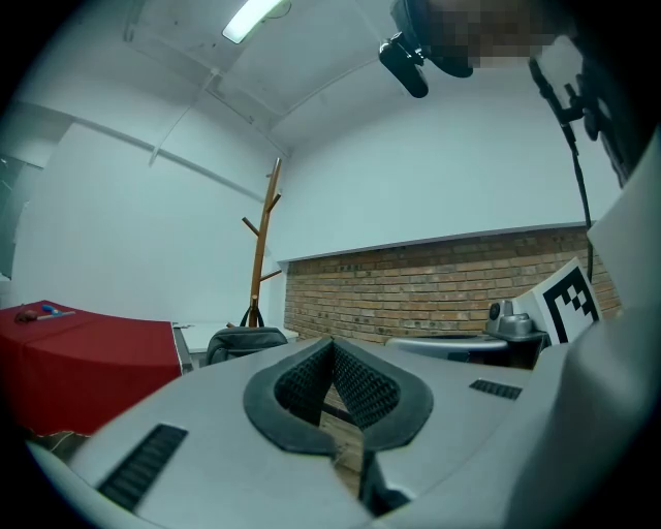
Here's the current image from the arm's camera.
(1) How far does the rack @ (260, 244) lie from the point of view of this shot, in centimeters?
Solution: Roughly 57.7 cm from the viewpoint.
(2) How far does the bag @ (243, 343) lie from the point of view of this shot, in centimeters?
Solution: Roughly 40.4 cm from the viewpoint.
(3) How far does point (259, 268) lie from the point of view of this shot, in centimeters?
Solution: Roughly 56.2 cm from the viewpoint.
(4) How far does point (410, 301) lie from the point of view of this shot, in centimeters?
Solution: Roughly 95.2 cm from the viewpoint.
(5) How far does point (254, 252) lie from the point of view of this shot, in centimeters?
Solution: Roughly 159.6 cm from the viewpoint.
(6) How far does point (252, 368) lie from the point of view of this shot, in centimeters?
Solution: Roughly 6.6 cm from the viewpoint.
